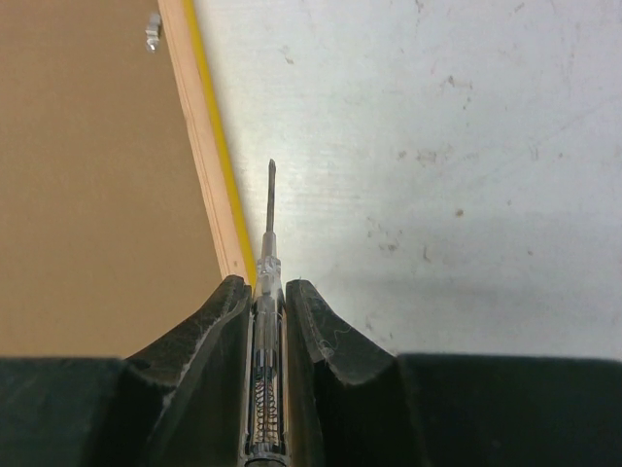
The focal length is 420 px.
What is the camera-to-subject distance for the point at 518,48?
0.236 meters

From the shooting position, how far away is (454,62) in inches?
9.43

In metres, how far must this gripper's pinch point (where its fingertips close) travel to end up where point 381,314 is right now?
0.118

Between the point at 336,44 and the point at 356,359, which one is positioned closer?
the point at 356,359

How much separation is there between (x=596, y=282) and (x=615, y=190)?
0.162ft

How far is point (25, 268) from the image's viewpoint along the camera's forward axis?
0.872ft

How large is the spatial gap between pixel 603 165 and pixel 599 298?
0.070 metres

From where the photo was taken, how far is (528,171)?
0.778 ft

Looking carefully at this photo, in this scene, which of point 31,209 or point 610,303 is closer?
point 610,303

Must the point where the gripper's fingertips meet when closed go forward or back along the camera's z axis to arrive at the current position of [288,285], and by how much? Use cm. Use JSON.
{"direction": "back", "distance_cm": 1.9}

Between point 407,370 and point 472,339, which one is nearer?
point 407,370

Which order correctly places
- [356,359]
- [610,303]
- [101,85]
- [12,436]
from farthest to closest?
[101,85] > [610,303] > [356,359] > [12,436]

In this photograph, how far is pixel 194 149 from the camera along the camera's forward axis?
0.251 m

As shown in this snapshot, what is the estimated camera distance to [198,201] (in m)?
0.252

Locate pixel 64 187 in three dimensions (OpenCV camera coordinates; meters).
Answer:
(-0.161, -0.030, 0.261)

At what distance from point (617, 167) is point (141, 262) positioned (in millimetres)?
272

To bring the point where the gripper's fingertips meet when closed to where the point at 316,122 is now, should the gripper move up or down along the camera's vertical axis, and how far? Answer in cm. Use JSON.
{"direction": "up", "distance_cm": 8.3}

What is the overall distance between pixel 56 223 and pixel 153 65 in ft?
0.392

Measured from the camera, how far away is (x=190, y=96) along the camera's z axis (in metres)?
0.251

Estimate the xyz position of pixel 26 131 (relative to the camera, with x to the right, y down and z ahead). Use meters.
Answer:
(-0.190, -0.068, 0.264)

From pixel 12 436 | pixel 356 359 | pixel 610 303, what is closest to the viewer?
pixel 12 436

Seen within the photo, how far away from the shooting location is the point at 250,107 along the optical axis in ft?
0.832

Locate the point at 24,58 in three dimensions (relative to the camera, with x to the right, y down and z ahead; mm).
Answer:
(-191, -117, 263)

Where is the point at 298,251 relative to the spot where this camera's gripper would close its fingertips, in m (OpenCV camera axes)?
(0.008, -0.007, 0.104)

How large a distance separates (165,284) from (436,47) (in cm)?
21.0

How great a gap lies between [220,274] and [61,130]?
0.142 m

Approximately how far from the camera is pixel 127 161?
256 mm
